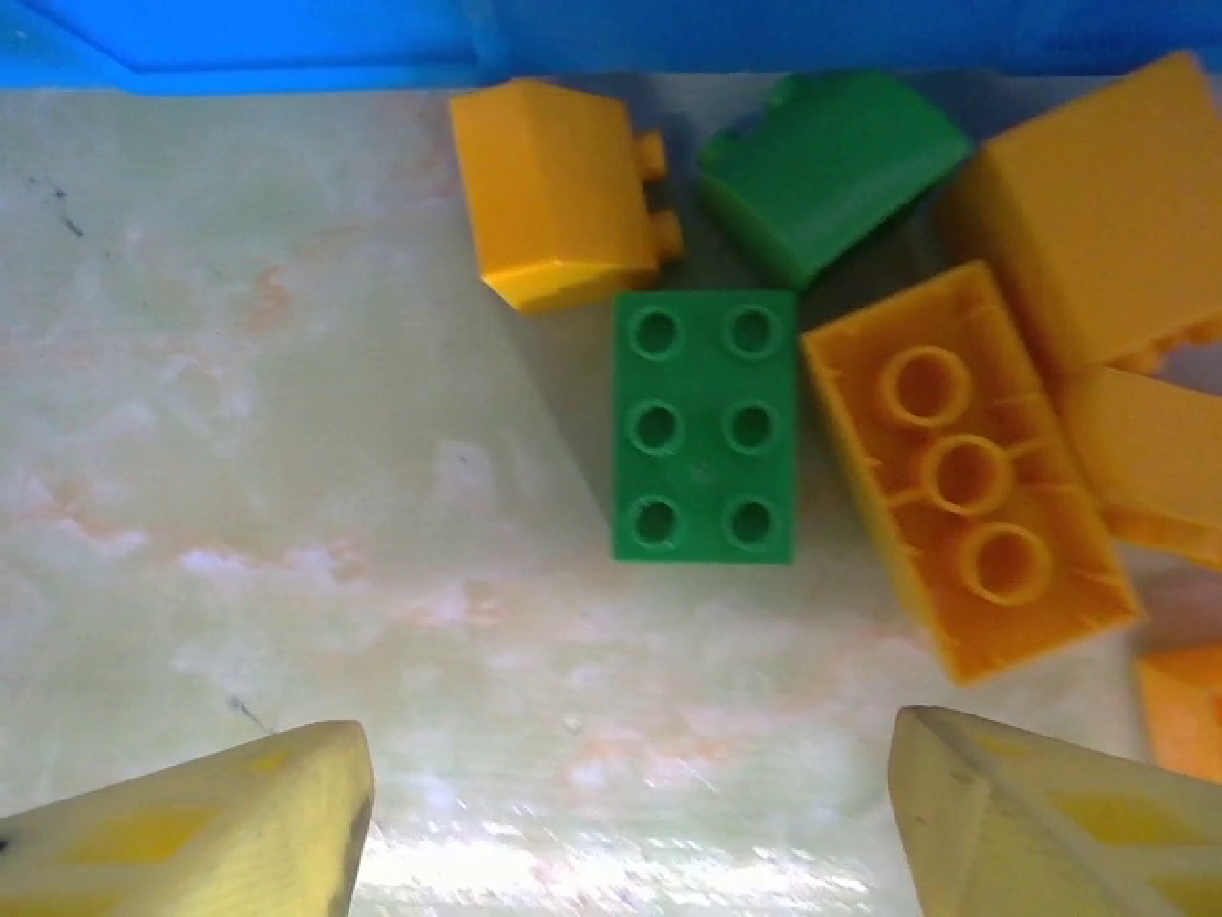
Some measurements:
Measured along its longest side, the green brick at (707,362) is about 5 centimeters.
The true width of the green brick at (707,362) is 3 centimeters.
